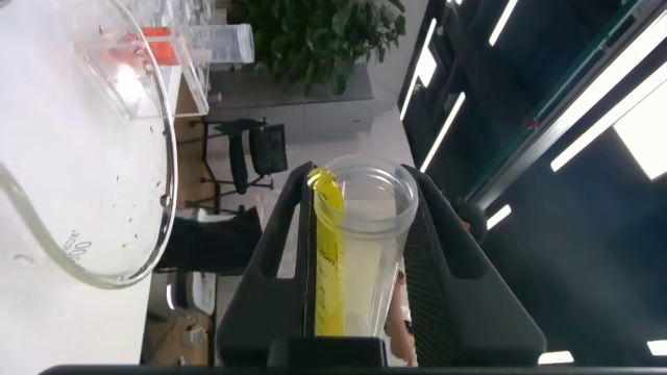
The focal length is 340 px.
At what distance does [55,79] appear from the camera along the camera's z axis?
0.734ft

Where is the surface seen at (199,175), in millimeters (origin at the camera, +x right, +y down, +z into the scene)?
(-1173, -139, 3018)

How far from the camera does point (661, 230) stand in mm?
2819

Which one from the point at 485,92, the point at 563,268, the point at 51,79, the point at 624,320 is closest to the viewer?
the point at 51,79

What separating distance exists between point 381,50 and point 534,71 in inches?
70.61

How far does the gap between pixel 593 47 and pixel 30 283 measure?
3.51 m

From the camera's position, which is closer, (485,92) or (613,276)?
(613,276)

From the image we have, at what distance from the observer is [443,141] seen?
16.467ft

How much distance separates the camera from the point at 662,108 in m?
2.54

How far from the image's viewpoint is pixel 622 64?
250.9 centimetres

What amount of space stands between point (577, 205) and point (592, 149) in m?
0.58

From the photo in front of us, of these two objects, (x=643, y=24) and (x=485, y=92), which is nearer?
(x=643, y=24)

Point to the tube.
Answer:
(360, 259)

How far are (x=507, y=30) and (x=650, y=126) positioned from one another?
71.95 inches

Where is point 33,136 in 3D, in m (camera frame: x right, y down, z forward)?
(-0.178, -0.032, 0.201)

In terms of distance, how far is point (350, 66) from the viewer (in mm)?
2876

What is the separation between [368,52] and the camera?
117.15 inches

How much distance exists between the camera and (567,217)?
11.606 feet
